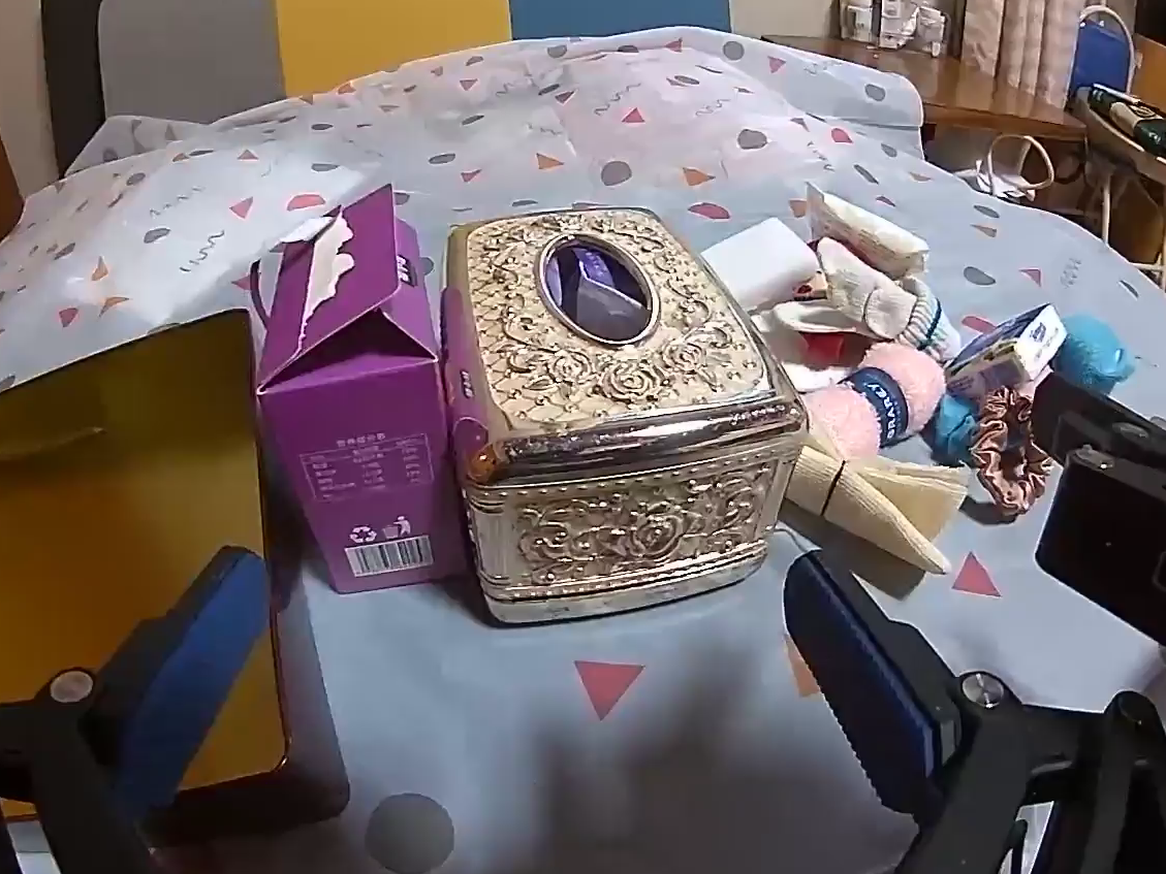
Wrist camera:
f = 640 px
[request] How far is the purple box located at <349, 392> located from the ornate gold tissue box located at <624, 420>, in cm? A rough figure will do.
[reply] About 9 cm.
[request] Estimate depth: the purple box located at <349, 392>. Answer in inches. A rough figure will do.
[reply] Somewhere near 8 in.
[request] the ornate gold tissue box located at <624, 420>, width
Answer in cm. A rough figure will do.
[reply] Just about 12 cm.
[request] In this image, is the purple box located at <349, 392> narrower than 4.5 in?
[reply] yes
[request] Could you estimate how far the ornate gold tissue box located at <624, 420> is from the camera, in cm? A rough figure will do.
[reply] I'd say 19 cm.
